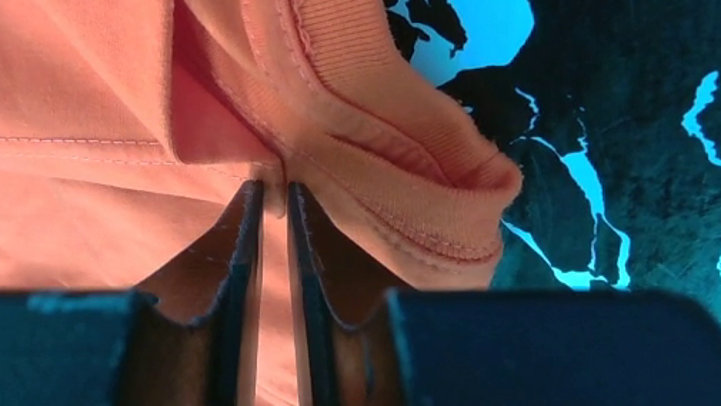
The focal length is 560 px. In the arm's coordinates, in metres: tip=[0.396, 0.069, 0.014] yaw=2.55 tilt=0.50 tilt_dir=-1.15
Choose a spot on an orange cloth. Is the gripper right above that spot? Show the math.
Orange cloth: at (100, 43)
Where the gripper would land: (273, 193)
Offset right in the picture ≈ -0.029 m
Offset up in the picture ≈ 0.048 m
Picture right, in the arm's axes = (cos(yaw), sin(yaw)) = (cos(2.55), sin(2.55)) = (-0.830, 0.558)
Picture up, in the arm's axes = (-sin(yaw), cos(yaw)) = (-0.558, -0.830)
Move = offset right * picture right + offset up * picture up = -0.029 * (-0.830, 0.558) + 0.048 * (-0.558, -0.830) = (-0.003, -0.056) m
New position = tip + move = (0.396, 0.069) + (-0.003, -0.056) = (0.393, 0.013) m
Distance to move = sqrt((-0.003)^2 + (-0.056)^2) = 0.056 m
Lined up (within 0.02 m)? 0.056 >= 0.02, so no
